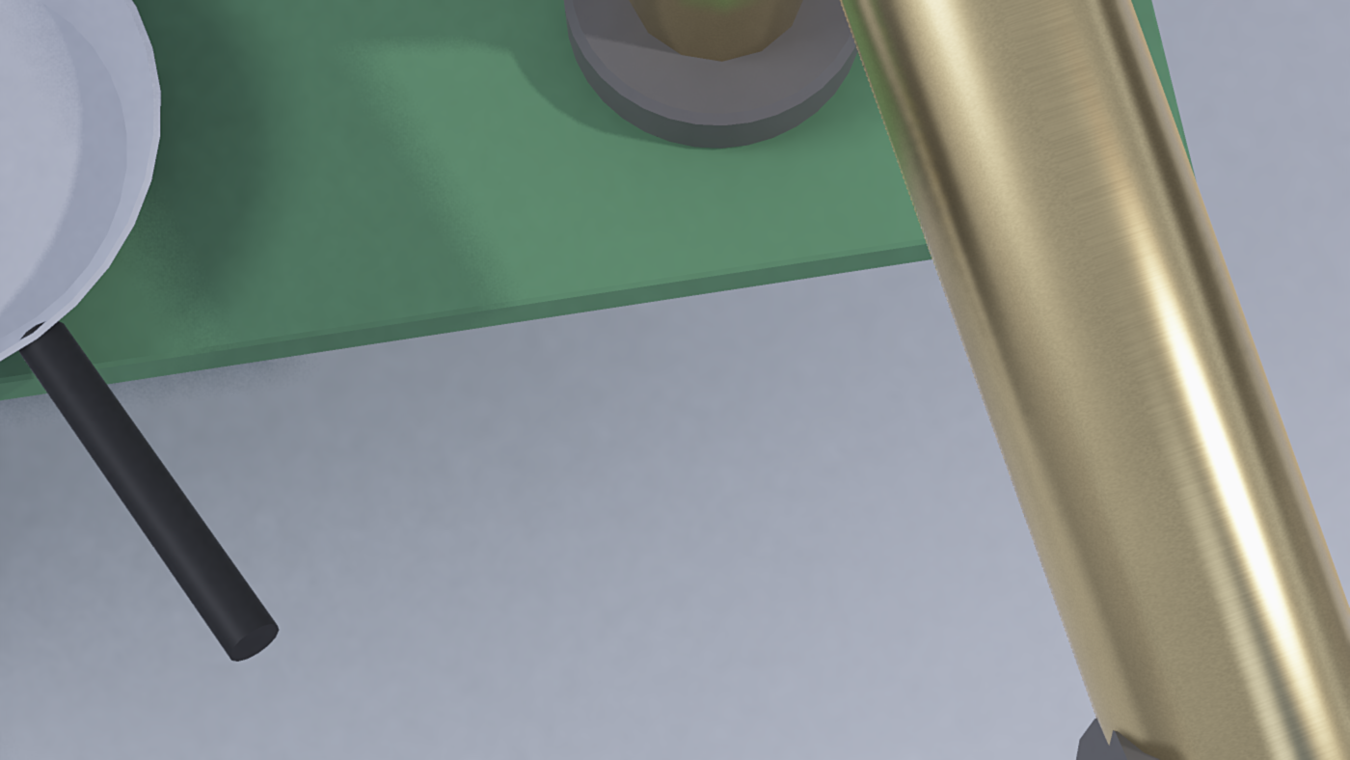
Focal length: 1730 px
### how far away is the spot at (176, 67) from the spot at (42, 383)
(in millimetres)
approximately 170 mm

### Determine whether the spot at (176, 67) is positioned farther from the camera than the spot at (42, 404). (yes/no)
no

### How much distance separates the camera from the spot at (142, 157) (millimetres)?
approximately 759 mm

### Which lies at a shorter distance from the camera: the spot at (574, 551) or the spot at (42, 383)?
the spot at (42, 383)

